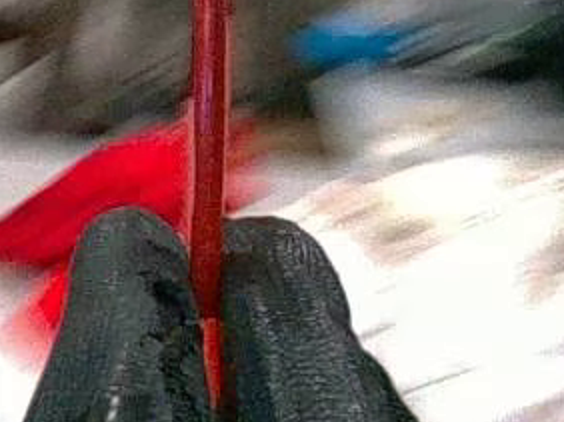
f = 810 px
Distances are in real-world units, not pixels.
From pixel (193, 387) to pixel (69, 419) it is ten millimetres.
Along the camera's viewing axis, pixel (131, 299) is seventy-one millimetres out.
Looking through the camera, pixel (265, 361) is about sixty-nine millimetres away.
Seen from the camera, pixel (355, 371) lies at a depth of seventy-one millimetres.
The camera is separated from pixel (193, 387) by sixty-four millimetres.
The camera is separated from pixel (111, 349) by sixty-five millimetres.
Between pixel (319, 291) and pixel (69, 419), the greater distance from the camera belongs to pixel (319, 291).
